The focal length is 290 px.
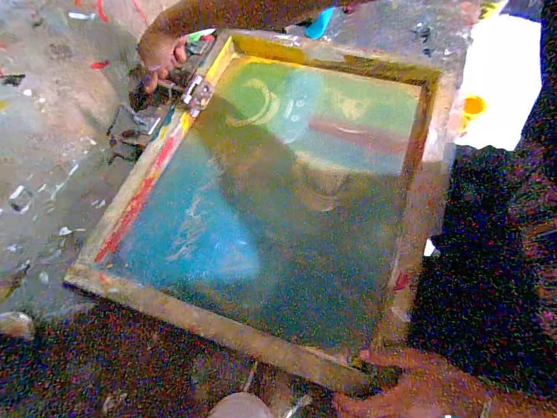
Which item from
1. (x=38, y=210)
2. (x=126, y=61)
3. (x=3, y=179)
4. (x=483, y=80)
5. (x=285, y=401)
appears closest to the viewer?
(x=285, y=401)

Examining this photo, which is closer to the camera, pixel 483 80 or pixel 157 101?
pixel 157 101

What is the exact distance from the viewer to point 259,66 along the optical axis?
0.589 m

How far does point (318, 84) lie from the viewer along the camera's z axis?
1.842ft

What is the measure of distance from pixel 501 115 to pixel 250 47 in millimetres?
967

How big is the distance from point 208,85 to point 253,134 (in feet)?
0.381

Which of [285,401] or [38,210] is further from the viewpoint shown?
[38,210]

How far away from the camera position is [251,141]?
0.522 metres

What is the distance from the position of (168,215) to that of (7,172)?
0.230 meters

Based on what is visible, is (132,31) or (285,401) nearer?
(285,401)

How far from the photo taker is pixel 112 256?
0.429 meters

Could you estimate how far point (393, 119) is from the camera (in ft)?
1.682

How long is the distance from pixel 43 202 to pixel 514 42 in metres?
1.321

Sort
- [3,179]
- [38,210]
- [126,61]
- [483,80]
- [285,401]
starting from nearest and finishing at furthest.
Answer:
[285,401] < [3,179] < [38,210] < [126,61] < [483,80]

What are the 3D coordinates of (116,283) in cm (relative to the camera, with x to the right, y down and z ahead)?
(-22.8, 10.4, 40.8)

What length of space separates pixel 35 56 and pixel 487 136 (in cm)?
130.2

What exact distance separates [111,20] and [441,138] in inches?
22.43

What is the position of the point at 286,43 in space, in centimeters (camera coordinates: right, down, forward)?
(1.6, -32.7, 57.4)

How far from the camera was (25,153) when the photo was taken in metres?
0.436

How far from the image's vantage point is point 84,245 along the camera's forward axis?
0.430 meters

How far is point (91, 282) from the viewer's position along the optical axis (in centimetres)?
40.2

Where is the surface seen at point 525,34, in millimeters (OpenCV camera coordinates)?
(763, -541, 897)

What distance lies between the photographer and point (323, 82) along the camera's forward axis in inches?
22.15
